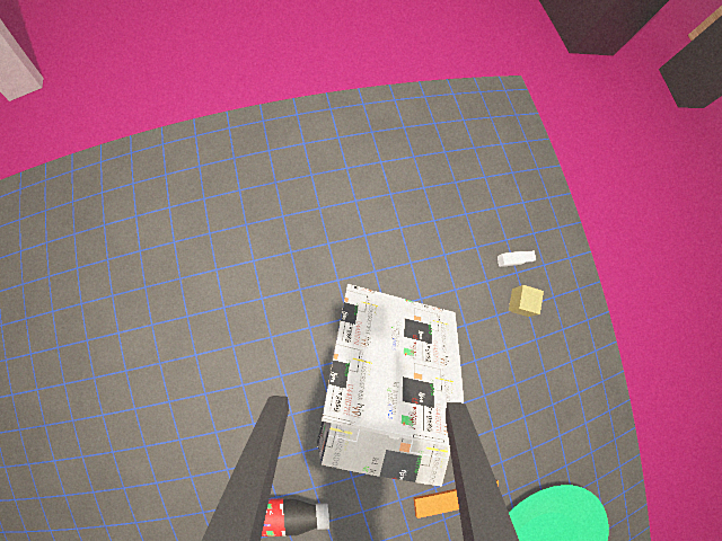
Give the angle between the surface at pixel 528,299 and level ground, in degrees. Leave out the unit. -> 0
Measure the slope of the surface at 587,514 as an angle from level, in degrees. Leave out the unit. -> 22
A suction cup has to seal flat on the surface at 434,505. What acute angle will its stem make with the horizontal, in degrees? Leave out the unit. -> 90
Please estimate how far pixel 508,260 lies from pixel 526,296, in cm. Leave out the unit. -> 5.1
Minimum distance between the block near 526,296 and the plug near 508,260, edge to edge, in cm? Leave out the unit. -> 2.9
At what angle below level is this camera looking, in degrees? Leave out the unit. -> 76
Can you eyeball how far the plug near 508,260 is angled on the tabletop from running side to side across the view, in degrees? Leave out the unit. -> 8
